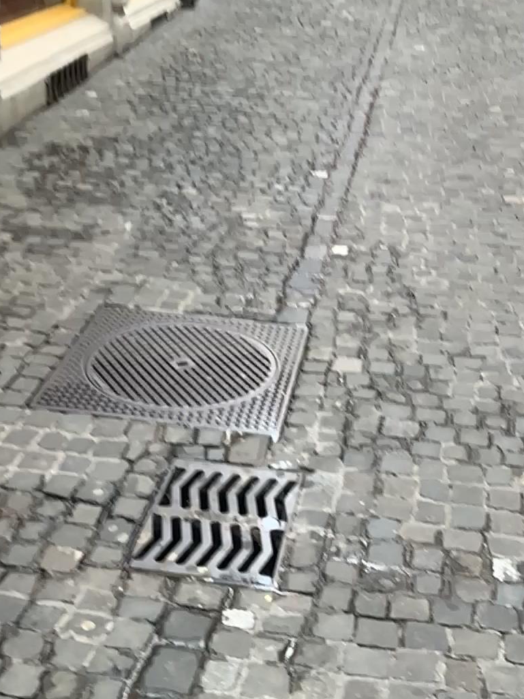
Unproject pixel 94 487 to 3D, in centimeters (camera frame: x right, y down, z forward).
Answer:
(-47, 39, 314)

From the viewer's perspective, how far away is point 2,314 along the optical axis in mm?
4117

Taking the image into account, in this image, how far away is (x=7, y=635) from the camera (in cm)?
253

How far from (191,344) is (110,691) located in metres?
1.75

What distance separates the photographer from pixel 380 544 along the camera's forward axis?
2915mm

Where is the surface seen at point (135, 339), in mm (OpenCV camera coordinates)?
(-458, -38, 3985)

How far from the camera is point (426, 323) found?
4153 millimetres

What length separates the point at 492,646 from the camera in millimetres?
2544

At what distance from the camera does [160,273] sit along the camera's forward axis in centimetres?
450

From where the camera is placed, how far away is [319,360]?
153 inches

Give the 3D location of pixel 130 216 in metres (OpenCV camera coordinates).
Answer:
(-0.59, -0.60, 4.91)

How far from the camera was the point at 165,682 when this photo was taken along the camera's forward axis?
2.42 meters

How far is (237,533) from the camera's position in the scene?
116 inches
